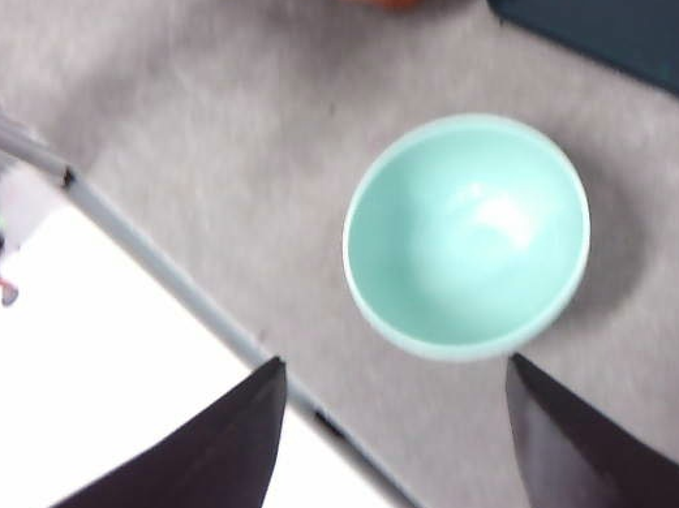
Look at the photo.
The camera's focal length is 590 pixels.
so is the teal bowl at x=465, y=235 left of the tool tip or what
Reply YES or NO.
NO
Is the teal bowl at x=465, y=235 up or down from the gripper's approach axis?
Down.
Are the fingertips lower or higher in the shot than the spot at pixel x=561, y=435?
Higher.
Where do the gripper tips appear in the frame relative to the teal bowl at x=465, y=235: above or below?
Below.
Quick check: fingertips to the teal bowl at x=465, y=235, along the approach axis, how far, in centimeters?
Approximately 20.8cm.
